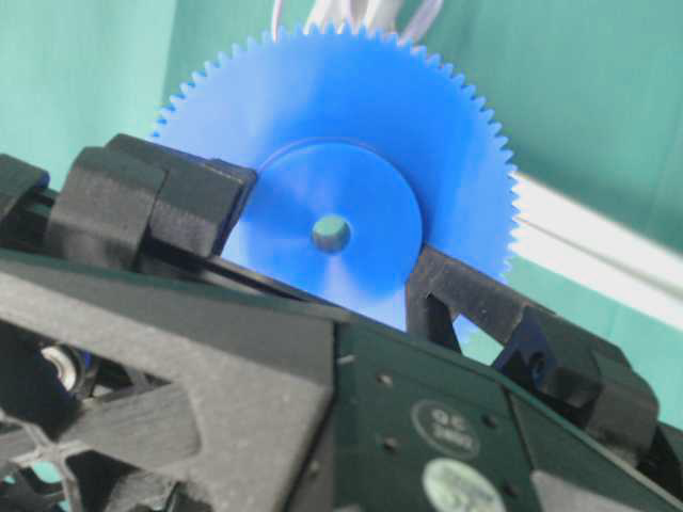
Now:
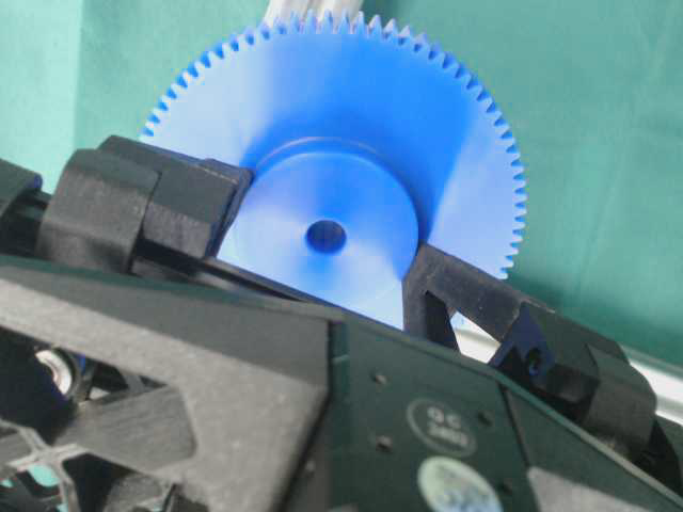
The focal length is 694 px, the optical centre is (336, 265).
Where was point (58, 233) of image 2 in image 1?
moved
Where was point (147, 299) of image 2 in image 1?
moved
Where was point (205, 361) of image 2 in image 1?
moved
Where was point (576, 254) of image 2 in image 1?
[602, 124]
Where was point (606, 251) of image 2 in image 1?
[634, 123]
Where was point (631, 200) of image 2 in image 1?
[662, 69]
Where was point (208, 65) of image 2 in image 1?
moved
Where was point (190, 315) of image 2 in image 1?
moved
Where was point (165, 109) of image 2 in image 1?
moved
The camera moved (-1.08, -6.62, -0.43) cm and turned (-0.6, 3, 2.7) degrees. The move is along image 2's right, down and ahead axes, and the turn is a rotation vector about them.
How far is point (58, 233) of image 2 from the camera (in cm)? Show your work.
Same point in image 1: it moved, so can't triangulate
Depth ≈ 11.5 cm
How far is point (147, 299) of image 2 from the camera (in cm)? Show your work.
Same point in image 1: it moved, so can't triangulate
Depth ≈ 9.6 cm
